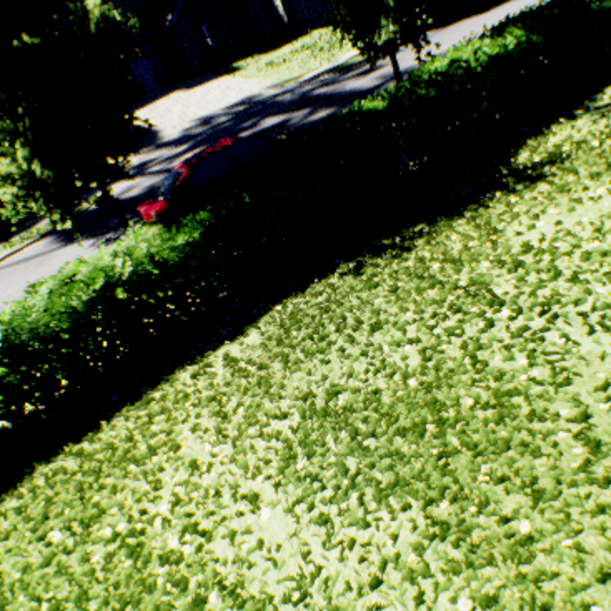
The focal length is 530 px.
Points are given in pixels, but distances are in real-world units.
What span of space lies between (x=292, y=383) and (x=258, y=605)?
108 inches

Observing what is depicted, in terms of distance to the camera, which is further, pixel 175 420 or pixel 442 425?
pixel 175 420

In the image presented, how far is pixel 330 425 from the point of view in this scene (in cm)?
501

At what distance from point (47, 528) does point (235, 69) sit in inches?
1242

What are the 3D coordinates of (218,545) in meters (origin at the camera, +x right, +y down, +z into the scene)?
(-0.72, 2.02, 4.41)

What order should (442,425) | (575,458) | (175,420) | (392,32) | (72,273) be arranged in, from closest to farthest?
(575,458), (442,425), (175,420), (72,273), (392,32)

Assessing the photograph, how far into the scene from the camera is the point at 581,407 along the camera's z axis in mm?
3902

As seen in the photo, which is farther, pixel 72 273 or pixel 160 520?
pixel 72 273

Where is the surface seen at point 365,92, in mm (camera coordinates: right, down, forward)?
(2081, -7282, 18587)

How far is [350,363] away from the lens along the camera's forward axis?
575cm

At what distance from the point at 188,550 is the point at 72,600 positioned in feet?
3.84

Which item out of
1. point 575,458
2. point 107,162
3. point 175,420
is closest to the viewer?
point 575,458

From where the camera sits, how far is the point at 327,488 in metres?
4.42

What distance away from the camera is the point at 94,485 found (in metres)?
6.17

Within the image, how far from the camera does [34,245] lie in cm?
1874

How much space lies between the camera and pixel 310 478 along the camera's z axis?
14.9 feet

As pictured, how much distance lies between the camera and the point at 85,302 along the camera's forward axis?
304 inches

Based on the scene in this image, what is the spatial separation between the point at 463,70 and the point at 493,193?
9.94 feet

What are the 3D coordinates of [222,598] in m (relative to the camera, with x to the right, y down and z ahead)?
(-0.61, 2.18, 3.88)

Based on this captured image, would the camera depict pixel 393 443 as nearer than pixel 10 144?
Yes

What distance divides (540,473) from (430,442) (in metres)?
0.95

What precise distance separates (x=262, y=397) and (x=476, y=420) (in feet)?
8.48

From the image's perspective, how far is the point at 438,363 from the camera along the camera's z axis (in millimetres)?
5149
